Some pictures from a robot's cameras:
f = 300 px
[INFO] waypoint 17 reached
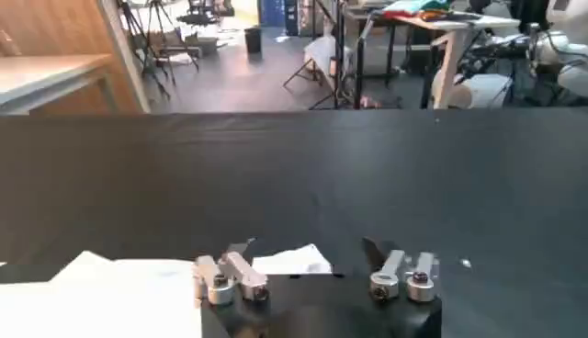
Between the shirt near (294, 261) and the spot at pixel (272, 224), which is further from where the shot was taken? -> The spot at pixel (272, 224)
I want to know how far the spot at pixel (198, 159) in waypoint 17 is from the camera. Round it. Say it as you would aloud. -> Thirty-eight centimetres
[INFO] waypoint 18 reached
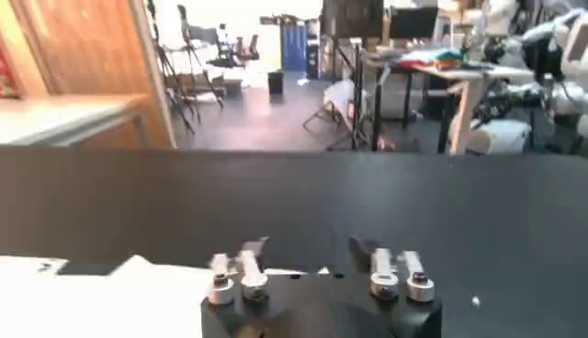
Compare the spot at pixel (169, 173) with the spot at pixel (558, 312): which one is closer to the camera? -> The spot at pixel (558, 312)
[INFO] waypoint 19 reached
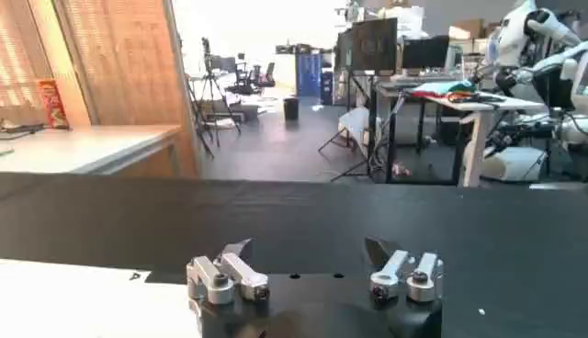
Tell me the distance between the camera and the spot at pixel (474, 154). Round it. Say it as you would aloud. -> One hundred fifty-nine centimetres
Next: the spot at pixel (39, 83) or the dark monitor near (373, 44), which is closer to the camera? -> The spot at pixel (39, 83)
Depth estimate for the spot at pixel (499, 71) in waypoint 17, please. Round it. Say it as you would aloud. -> Two hundred seventy-nine centimetres
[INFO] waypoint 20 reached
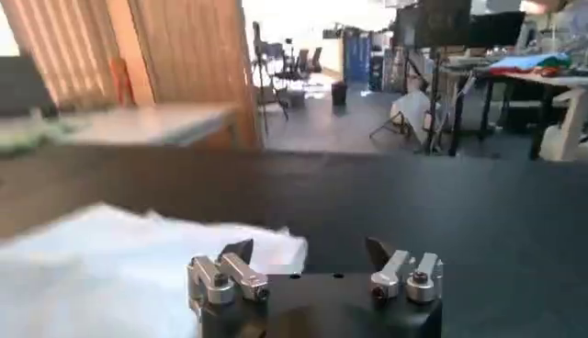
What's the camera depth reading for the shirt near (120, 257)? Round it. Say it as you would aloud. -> Thirty-one centimetres
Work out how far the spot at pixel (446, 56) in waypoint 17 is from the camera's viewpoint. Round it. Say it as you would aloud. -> One hundred forty-seven centimetres
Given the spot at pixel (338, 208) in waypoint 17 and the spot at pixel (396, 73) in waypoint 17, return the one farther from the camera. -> The spot at pixel (396, 73) in waypoint 17
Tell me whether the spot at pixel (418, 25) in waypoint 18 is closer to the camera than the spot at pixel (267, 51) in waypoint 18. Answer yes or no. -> Yes
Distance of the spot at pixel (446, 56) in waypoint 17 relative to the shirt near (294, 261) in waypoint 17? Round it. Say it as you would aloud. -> One hundred fifty-eight centimetres
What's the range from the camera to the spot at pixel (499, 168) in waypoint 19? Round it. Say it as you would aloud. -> Two hundred fifty-seven centimetres
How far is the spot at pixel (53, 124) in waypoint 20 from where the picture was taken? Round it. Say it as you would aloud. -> One hundred seven centimetres
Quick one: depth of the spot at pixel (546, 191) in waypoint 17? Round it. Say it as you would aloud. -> Thirty centimetres
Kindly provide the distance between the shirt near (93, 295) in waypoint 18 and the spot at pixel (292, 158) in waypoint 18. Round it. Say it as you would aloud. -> Thirty-three centimetres
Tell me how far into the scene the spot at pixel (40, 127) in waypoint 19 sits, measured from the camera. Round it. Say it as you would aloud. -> One hundred thirty-four centimetres
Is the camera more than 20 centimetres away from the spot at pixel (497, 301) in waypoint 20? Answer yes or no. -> Yes
